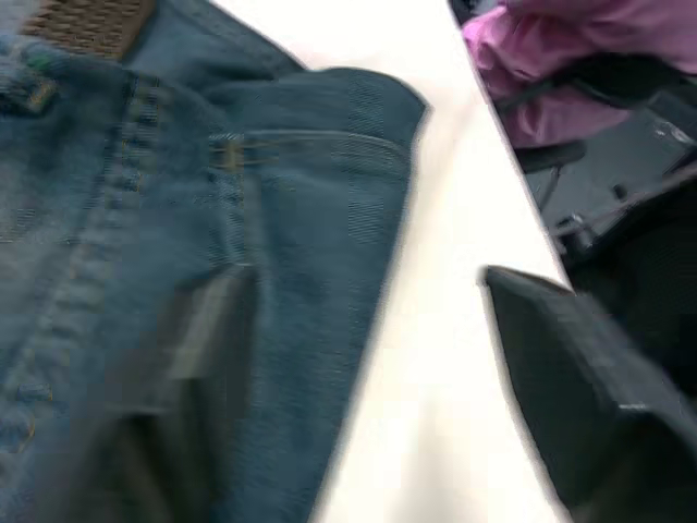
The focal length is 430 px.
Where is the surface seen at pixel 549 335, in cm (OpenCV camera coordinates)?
(3.3, 1.2, 7.0)

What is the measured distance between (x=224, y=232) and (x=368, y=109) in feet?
0.345

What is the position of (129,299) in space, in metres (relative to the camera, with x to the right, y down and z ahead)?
(-0.076, 0.013, 0.148)

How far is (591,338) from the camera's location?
0.212 ft

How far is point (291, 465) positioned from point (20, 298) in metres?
0.104

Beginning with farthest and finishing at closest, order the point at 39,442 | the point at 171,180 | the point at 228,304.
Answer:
1. the point at 171,180
2. the point at 39,442
3. the point at 228,304

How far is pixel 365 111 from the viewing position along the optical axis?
0.731ft

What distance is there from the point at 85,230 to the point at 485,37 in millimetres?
877

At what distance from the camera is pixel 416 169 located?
9.92 inches

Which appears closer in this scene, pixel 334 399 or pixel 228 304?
pixel 228 304

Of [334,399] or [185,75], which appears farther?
[185,75]

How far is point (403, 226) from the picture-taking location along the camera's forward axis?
0.715ft

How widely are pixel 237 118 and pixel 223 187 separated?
4.8 cm

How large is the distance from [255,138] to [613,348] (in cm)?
17.3

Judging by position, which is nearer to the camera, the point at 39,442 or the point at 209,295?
the point at 209,295

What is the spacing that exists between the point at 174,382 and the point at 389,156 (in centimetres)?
17.8

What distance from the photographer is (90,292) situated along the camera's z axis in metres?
0.146

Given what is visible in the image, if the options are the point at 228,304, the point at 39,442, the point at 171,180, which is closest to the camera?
the point at 228,304

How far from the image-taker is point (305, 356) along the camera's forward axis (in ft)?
0.494

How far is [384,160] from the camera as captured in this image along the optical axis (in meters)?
0.213

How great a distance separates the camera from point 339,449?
5.62 inches

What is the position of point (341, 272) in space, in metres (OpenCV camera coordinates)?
(-0.003, 0.005, 0.171)

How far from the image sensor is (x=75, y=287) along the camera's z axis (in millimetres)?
145
